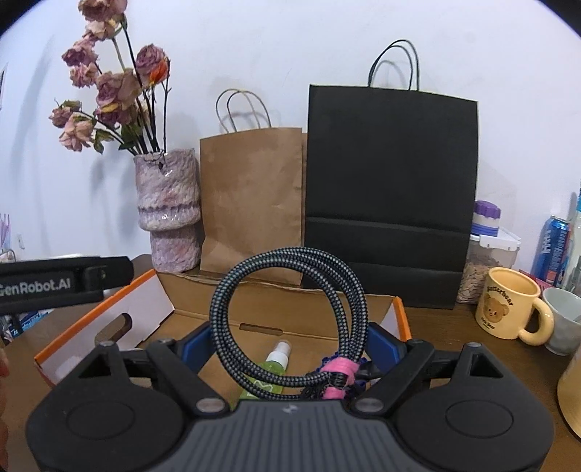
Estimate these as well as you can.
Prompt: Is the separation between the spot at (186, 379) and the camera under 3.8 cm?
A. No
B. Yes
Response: A.

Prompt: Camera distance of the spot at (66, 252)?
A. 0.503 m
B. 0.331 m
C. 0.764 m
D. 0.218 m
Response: C.

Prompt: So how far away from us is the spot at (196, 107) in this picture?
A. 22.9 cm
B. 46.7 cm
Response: B.

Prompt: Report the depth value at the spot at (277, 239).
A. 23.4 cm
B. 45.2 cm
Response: B.

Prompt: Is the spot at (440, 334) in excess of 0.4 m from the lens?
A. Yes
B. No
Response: B.

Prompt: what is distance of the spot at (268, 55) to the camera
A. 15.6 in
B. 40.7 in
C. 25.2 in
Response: A.

